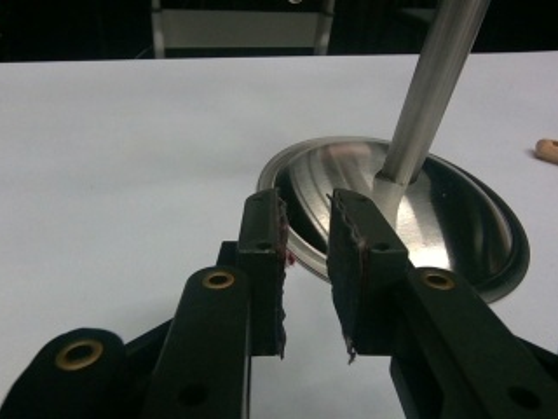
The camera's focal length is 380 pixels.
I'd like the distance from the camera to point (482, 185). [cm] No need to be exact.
Its depth is about 24 centimetres.

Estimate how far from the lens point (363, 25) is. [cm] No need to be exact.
Point (363, 25) sits about 203 centimetres away.

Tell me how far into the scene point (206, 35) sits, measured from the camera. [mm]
I'd estimate 1539 millimetres.

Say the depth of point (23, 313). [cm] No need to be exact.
Point (23, 313) sits about 14 centimetres away.

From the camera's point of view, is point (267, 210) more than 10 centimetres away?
no

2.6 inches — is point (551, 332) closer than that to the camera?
no

